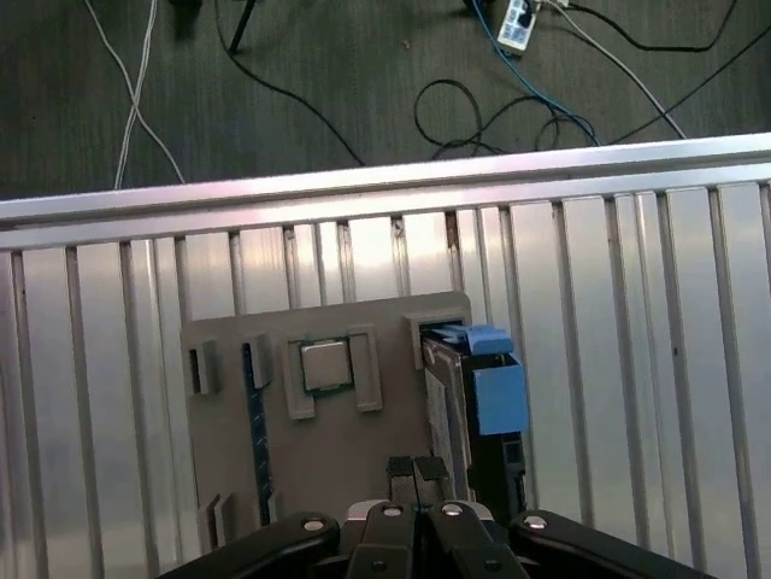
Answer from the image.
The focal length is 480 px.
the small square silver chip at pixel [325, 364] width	3.1 cm
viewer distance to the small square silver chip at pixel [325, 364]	33.1 cm
